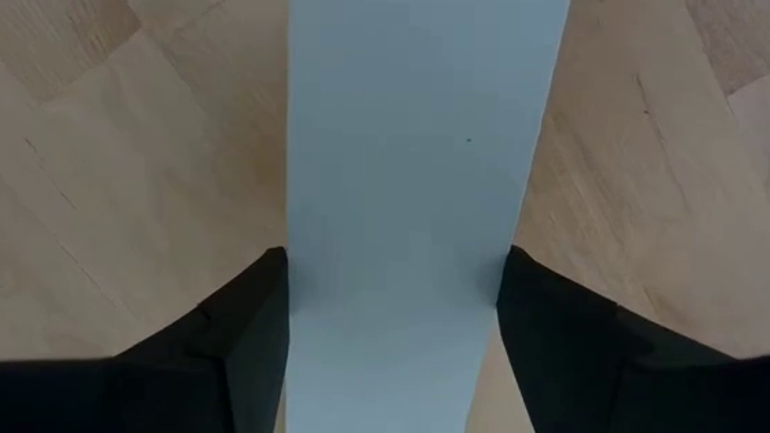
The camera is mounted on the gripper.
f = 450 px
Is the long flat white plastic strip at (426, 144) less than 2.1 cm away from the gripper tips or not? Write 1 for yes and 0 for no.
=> 0
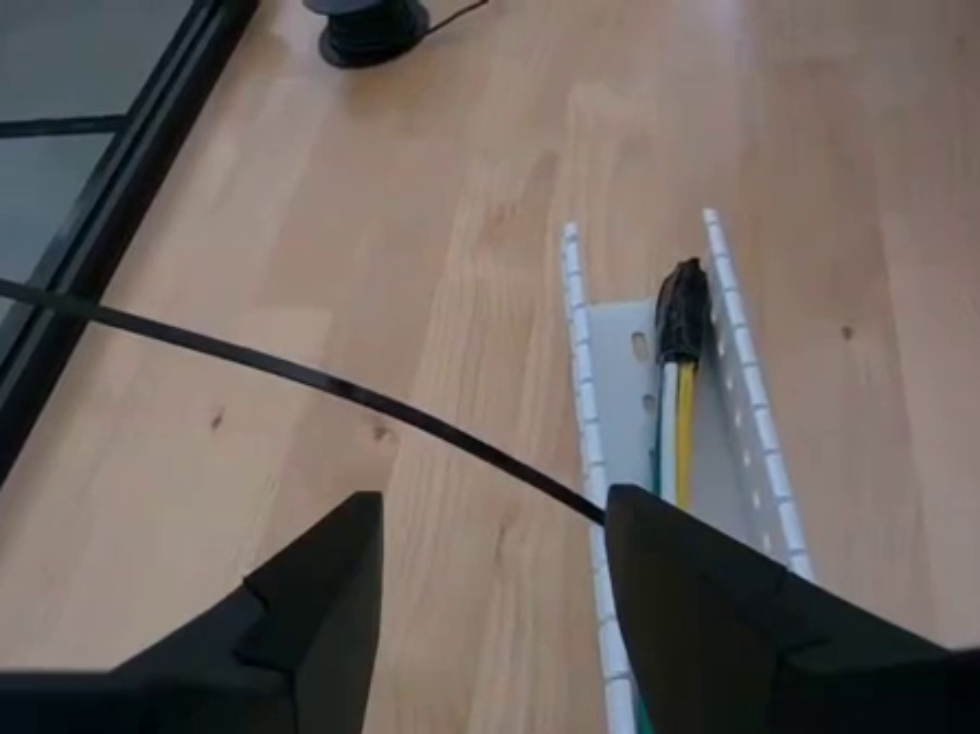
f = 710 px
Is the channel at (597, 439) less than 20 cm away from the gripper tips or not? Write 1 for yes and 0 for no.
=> 1
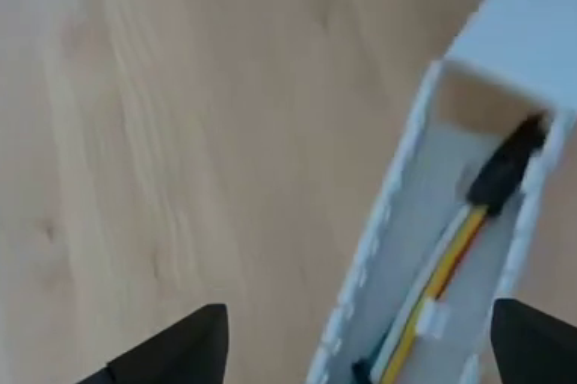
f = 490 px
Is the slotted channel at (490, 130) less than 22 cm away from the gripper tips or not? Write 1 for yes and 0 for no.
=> 1
